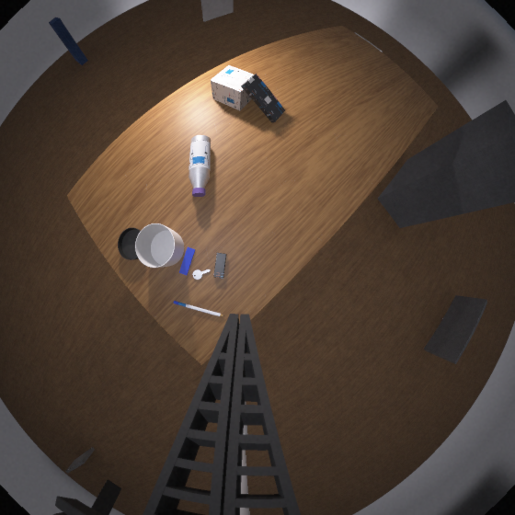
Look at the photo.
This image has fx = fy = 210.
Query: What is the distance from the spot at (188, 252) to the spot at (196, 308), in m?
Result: 0.131
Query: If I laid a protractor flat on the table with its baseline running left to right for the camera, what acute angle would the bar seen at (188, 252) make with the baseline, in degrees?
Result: 71
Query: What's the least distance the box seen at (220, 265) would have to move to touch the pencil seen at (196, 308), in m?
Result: 0.079
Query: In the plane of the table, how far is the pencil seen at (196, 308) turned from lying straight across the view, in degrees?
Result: 14
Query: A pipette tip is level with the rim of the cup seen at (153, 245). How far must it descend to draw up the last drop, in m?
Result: 0.076
